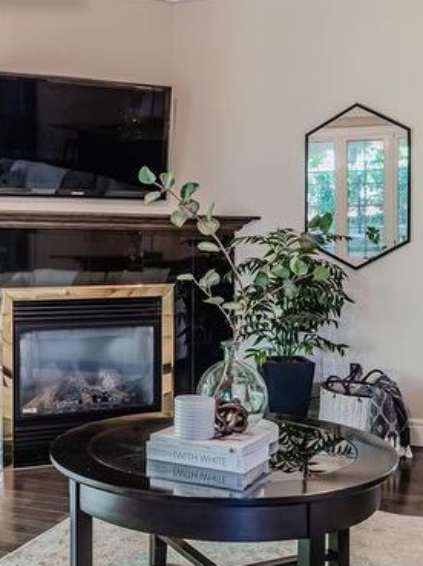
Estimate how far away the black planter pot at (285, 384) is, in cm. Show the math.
Edges: (288, 356), (288, 417)
Real size ≈ 32.9 cm
Size in the image = 417 - 356 = 61 px
Focal length ≈ 710 px
Depth = focal length × real size / size in the image = 710 × 32.9 / 61 = 382.9 cm
